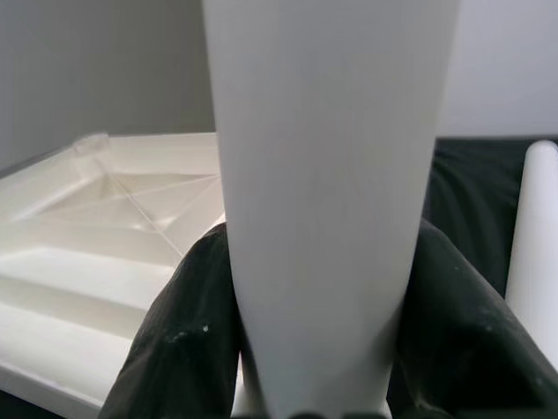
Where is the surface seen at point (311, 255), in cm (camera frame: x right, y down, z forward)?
(0.5, 0.7, 5.6)

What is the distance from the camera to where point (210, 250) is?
6.7 cm

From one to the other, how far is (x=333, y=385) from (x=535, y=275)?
19.9 cm

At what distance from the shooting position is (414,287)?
0.209 feet

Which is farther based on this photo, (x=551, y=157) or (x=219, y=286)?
(x=551, y=157)

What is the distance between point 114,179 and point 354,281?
1.333 feet

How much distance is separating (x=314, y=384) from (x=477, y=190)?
364 millimetres

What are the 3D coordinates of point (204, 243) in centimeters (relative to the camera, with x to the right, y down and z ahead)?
(-1.4, 0.7, 6.9)

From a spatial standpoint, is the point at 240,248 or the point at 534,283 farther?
the point at 534,283

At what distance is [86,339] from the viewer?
20.5cm

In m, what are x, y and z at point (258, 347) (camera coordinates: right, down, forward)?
(-0.004, 0.026, 0.067)

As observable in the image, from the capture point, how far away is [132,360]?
59 millimetres

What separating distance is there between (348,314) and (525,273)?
0.664ft

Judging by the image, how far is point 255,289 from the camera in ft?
0.20

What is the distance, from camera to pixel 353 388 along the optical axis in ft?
0.23

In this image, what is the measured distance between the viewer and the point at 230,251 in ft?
0.21

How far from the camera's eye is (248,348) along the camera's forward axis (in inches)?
2.71

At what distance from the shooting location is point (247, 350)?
69 mm

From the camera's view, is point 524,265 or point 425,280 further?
point 524,265

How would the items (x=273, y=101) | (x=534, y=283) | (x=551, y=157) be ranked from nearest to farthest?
(x=273, y=101)
(x=534, y=283)
(x=551, y=157)

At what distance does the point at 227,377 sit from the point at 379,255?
3.4 cm

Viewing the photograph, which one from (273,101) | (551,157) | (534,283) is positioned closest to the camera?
(273,101)

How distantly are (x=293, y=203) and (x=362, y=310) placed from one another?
2.3cm
